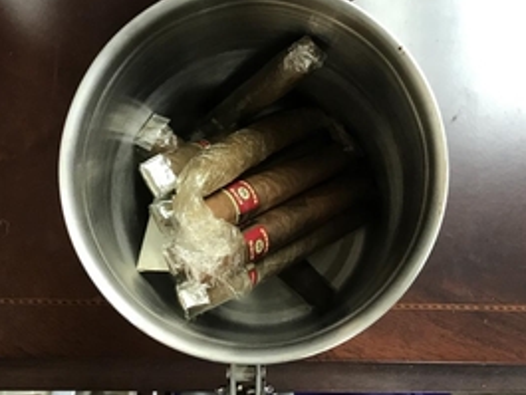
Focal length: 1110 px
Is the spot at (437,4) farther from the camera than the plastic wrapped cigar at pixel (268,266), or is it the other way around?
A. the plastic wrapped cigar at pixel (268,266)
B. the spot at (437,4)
B
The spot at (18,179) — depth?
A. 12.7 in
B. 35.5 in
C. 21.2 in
C
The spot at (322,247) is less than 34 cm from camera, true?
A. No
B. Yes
A
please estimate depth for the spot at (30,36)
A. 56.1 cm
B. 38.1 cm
A
